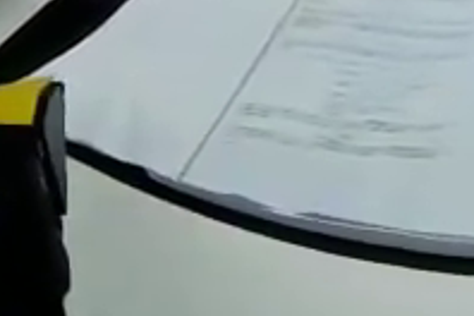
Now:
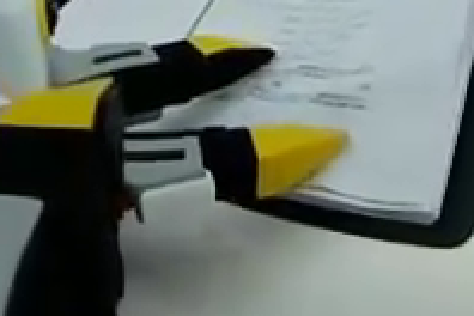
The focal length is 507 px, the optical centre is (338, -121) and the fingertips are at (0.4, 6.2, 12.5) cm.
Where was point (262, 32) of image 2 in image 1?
[321, 84]
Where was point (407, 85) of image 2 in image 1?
[469, 141]
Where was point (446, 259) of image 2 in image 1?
out of view
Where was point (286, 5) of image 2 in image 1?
[342, 61]
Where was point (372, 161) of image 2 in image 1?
[441, 204]
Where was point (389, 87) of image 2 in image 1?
[452, 142]
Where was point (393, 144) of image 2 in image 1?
[460, 191]
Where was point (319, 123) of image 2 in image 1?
[390, 172]
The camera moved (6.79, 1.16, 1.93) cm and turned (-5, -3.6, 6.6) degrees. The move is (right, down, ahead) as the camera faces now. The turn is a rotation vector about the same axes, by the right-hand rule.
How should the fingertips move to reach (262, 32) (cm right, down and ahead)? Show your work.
Same point in image 1: (321, 84)
Lens distortion: large, but it mostly cancels out here
Corrected for the turn = (321, 84) rotated by (5, 3.6, -6.6) degrees = (373, 33)
Shift in x = 373 − 262 = 111 px
Pixels from centre = 373 − 338 = 35 px
Depth = (focal length × move right − pixels from centre × move ahead) / shift = (507 × 6.79 − 35 × 1.93) / 111 = (3442.53 − 67.55) / 111 = 3374.98 / 111 = 30.4 cm
Right of the camera ≈ -4.8 cm
Down from the camera ≈ 9.6 cm
From the fingertips = (right, down, depth) − fingertips = (-4.8, 9.6, 30.4) − (0.4, 6.2, 12.5) = (-5.2, 3.4, 17.9) cm
Would closing now pinch that exact spot? no
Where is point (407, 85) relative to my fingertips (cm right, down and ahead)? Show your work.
Same point in image 1: (469, 141)
Lens distortion: too large to triangulate
Estimated depth ≈ 22.5 cm
Right of the camera ≈ 3.3 cm
Down from the camera ≈ 9.8 cm
From the fingertips = (right, down, depth) − fingertips = (3.3, 9.8, 22.5) − (0.4, 6.2, 12.5) = (2.9, 3.6, 10.0) cm
Would closing now pinch that exact spot? no
